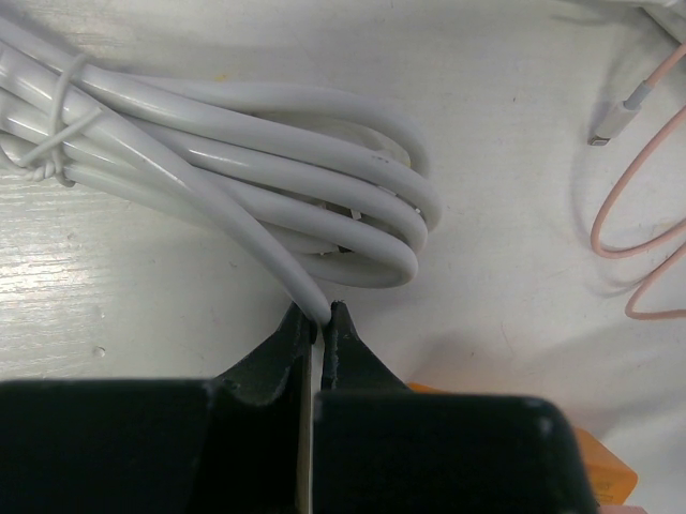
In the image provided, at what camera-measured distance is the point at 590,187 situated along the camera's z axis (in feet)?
0.589

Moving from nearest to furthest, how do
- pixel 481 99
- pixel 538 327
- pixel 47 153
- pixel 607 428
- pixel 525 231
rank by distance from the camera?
pixel 47 153 → pixel 481 99 → pixel 525 231 → pixel 538 327 → pixel 607 428

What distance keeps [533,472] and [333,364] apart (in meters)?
0.062

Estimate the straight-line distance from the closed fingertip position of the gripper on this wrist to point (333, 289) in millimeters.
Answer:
9

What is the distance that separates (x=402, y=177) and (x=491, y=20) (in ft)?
0.225

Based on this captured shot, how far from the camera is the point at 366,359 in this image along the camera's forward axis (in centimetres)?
9.2

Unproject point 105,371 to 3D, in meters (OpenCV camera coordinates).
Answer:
(-0.077, 0.037, 0.136)

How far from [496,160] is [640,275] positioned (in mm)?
120

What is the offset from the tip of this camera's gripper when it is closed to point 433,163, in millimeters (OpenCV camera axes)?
(39, -52, 0)

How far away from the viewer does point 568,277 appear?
7.71 inches

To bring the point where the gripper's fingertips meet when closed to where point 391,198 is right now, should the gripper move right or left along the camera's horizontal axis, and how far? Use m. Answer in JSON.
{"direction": "right", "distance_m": 0.020}

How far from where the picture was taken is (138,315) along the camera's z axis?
5.27 inches

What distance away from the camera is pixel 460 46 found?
13.7 cm

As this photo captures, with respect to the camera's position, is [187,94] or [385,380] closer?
[385,380]

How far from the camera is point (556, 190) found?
0.570ft

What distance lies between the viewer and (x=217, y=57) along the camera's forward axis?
115 millimetres

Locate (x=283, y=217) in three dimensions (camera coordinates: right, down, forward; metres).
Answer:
(-0.015, -0.011, 0.112)

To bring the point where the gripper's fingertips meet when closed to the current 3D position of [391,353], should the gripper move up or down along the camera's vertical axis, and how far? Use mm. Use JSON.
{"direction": "down", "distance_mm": 22}

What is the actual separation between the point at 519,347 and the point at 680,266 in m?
0.105

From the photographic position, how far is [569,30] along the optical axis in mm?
149

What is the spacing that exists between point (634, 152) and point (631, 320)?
96 millimetres

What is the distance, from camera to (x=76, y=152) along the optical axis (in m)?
0.100

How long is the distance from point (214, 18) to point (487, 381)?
0.186 meters

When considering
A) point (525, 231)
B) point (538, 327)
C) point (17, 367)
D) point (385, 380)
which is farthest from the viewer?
point (538, 327)

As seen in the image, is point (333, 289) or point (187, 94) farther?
point (333, 289)

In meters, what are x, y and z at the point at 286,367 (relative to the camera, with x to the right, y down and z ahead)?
(-0.011, 0.022, 0.086)

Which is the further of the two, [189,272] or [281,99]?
[189,272]
